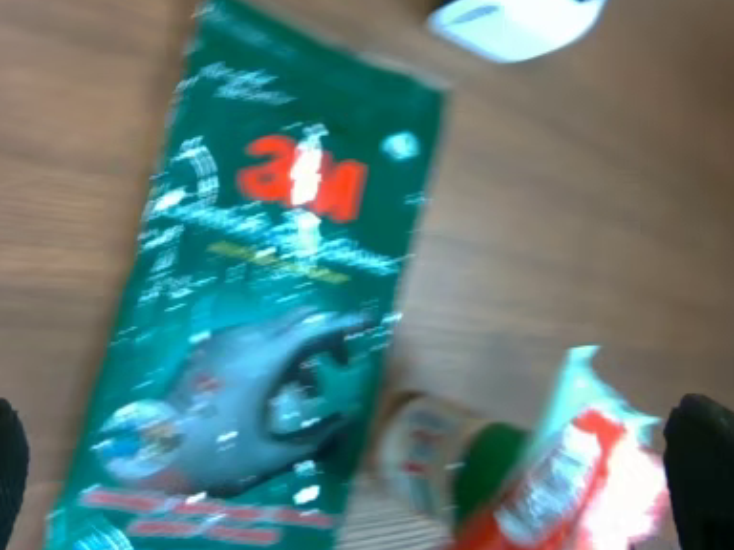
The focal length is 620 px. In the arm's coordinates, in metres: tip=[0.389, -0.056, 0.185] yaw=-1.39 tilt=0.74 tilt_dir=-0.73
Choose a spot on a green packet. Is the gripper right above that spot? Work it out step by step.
Green packet: pixel (230, 405)
Where the gripper would land: (64, 278)
Offset right in the image ≈ 0.066 m
Offset up in the image ≈ -0.061 m
Image right, in the arm's axes = (cos(yaw), sin(yaw)) = (cos(-1.39), sin(-1.39)) = (0.180, -0.984)
Image up, in the arm's axes = (-sin(yaw), cos(yaw)) = (0.984, 0.180)
Move = offset right × image right + offset up × image up = 0.066 × (0.180, -0.984) + (-0.061) × (0.984, 0.180) = (-0.048, -0.076) m
Goal = tip + move = (0.389, -0.056) + (-0.048, -0.076) = (0.341, -0.132) m
Length of the move = √((-0.048)² + (-0.076)²) = 0.090 m
Lined up (within 0.02 m)? 0.090 ≥ 0.02, so no
